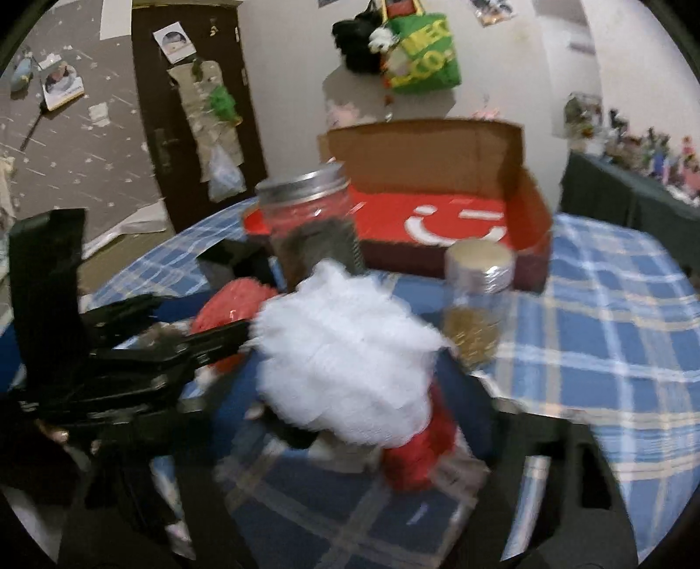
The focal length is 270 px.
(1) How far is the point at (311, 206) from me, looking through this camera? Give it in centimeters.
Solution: 14.0 cm
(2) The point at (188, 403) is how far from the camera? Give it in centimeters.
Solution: 6.8 cm
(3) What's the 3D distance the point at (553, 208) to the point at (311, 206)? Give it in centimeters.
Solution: 142.8 cm
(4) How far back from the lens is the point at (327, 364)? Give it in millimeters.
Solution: 94 mm
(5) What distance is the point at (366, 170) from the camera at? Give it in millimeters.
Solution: 490 mm
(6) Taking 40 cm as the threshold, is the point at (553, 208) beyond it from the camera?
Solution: yep
